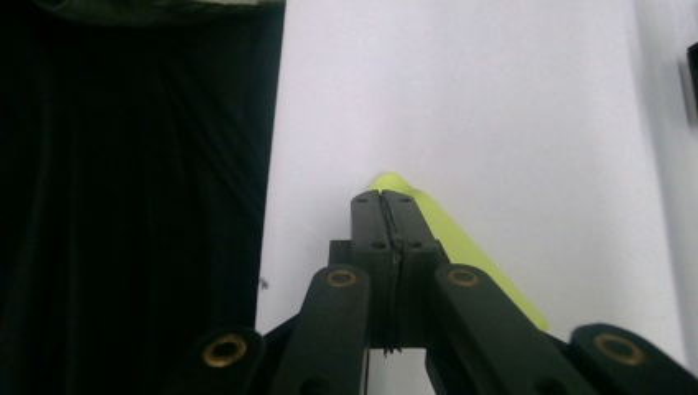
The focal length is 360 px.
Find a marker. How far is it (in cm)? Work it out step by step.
Position in the image: (461, 242)
Edge pixels: (381, 175), (548, 325)
Span in the image = √((548 − 381)² + (325 − 175)²) = 224 px
Actual span ≈ 6.9 cm
Distance from the camera = focal length × actual span / span in the image = 360 × 6.9 / 224 = 11.1 cm
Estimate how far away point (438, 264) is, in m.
0.077
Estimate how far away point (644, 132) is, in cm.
11.7
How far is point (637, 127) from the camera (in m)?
0.118
